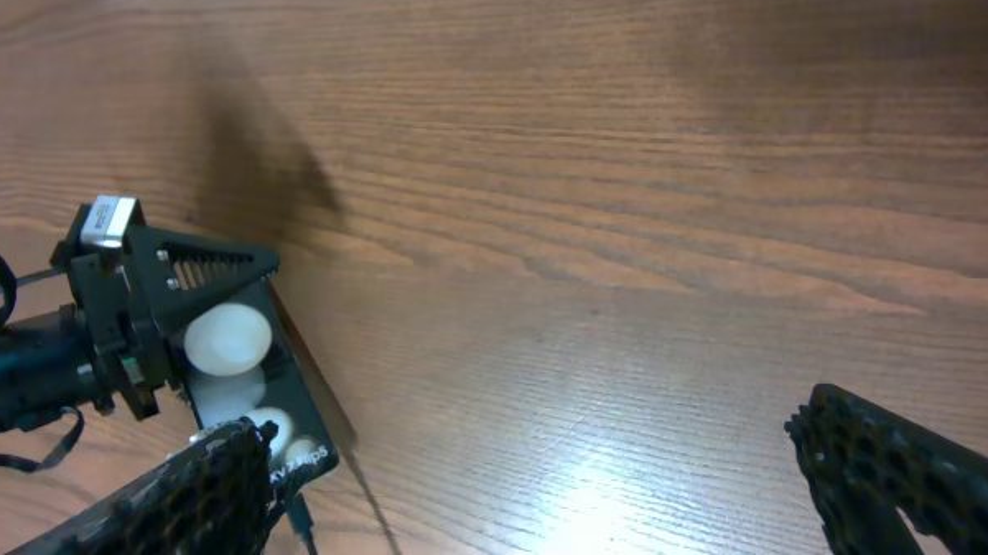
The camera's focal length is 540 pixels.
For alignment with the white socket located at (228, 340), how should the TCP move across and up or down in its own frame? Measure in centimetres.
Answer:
left by 17.6 cm, down by 11.0 cm
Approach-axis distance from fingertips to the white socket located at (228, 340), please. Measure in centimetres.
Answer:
~20.1 cm
